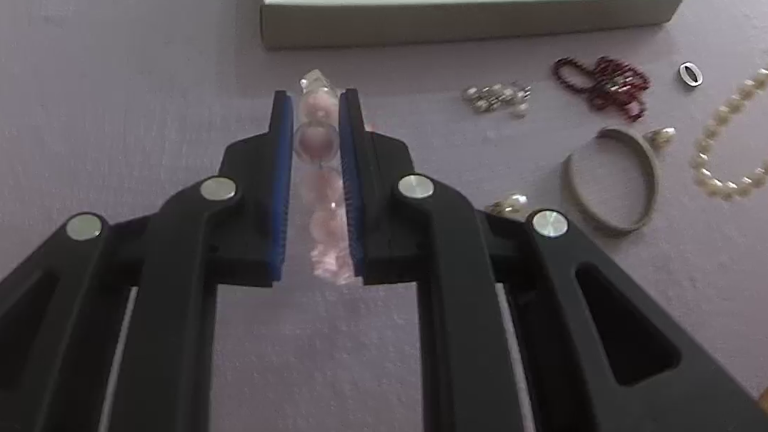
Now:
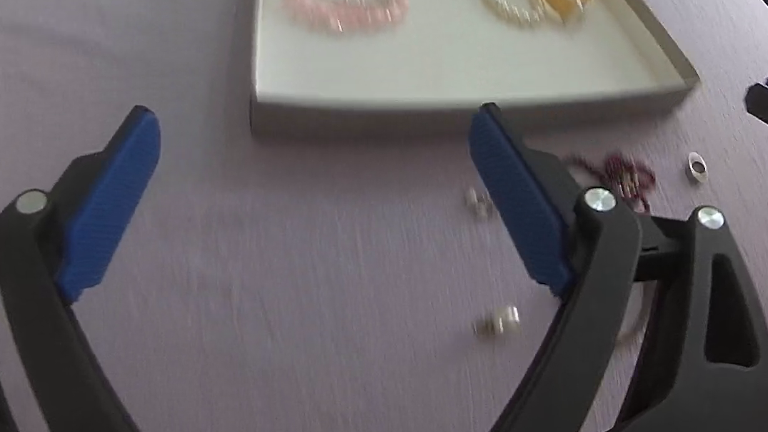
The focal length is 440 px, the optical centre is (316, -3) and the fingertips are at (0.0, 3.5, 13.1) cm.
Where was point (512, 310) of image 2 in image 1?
[519, 197]
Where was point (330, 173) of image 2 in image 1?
[338, 73]
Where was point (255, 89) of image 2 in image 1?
out of view
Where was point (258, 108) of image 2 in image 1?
[267, 13]
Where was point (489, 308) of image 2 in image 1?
[495, 196]
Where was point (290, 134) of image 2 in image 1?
[299, 45]
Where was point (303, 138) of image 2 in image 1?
[312, 43]
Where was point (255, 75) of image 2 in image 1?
out of view
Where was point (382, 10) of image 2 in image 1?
out of view
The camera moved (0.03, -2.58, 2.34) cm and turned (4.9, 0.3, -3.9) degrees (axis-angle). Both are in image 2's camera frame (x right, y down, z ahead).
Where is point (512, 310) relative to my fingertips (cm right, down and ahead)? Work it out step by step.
Same point in image 1: (519, 197)
Lens distortion: too large to triangulate
Depth by eye: about 15.0 cm
Right of the camera: about 9.1 cm
Down from the camera: about 14.5 cm
From the fingertips = (right, down, depth) - fingertips = (9.1, 14.5, 15.0) - (0.0, 3.5, 13.1) = (9.1, 11.0, 1.9) cm
Between the fingers? no
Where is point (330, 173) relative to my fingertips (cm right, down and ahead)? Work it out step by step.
Same point in image 1: (338, 73)
Lens distortion: too large to triangulate
Depth by eye: about 20.8 cm
Right of the camera: about 0.7 cm
Down from the camera: about 8.8 cm
From the fingertips = (right, down, depth) - fingertips = (0.7, 8.8, 20.8) - (0.0, 3.5, 13.1) = (0.7, 5.3, 7.7) cm
Between the fingers? no
